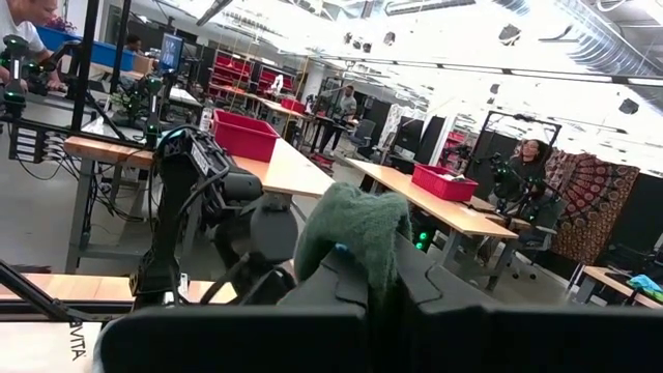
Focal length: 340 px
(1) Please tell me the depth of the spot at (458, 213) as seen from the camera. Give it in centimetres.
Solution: ~259.3 cm
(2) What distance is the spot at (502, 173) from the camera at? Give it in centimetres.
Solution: ~316.5 cm
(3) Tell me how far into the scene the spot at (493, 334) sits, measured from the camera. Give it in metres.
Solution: ~0.038 m
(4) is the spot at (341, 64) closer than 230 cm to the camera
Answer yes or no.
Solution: no
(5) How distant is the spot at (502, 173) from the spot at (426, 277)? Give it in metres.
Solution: ~3.489 m
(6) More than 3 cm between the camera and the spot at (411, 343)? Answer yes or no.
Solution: yes
